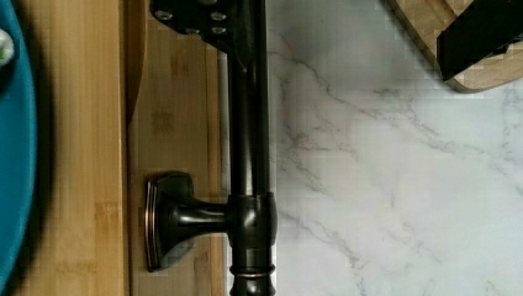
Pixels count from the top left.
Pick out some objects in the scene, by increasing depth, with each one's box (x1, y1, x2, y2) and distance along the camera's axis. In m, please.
1. blue plastic bowl: [0, 0, 37, 294], 0.169 m
2. wooden tray: [5, 0, 226, 296], 0.175 m
3. bamboo wooden board: [6, 0, 128, 296], 0.179 m
4. dark bronze metal rail: [146, 0, 278, 296], 0.202 m
5. bamboo wooden board: [127, 0, 224, 296], 0.228 m
6. bamboo wooden board: [387, 0, 523, 92], 0.247 m

